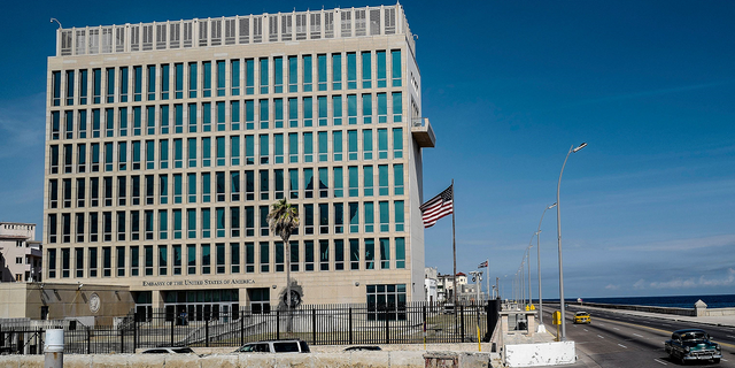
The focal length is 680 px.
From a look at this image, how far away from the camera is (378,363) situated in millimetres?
18922

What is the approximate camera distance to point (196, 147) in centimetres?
6606

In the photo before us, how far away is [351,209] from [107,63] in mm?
28825

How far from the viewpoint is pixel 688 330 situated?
105 ft

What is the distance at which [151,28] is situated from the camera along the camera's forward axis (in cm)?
6888

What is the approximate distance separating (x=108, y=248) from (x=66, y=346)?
109ft

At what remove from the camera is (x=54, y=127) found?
68250 mm

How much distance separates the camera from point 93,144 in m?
67.6

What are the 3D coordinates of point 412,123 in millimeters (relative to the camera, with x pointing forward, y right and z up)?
(67500, 4531, 6023)

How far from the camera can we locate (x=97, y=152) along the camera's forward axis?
6744 cm

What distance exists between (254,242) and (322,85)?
16.4 m

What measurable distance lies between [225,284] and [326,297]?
9.81 meters

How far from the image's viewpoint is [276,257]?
64.1 meters

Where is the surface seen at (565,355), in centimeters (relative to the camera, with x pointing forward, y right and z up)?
(3372, 989, -857)

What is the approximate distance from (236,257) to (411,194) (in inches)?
702

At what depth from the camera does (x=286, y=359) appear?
756 inches

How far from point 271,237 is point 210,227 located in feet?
20.1

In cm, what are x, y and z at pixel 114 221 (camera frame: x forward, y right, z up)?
(6612, -2478, -365)
